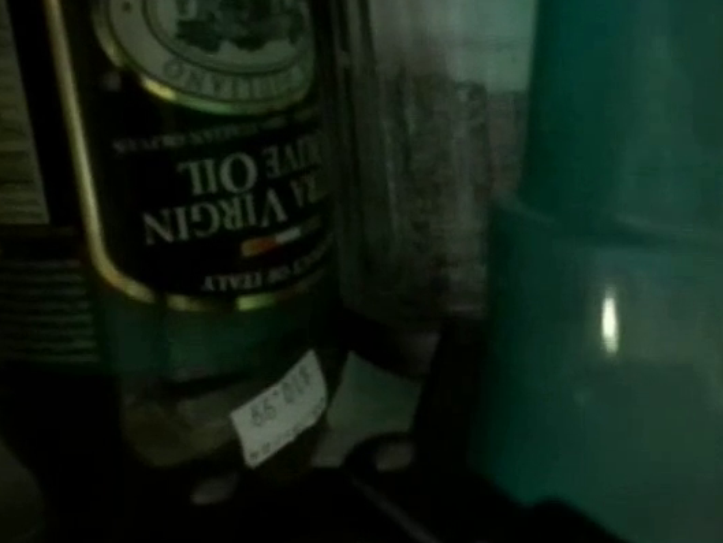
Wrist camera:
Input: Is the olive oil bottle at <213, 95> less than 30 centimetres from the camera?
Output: yes
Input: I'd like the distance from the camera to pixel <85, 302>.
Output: Maybe 17.6 centimetres.
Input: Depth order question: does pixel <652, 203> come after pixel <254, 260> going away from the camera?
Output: no
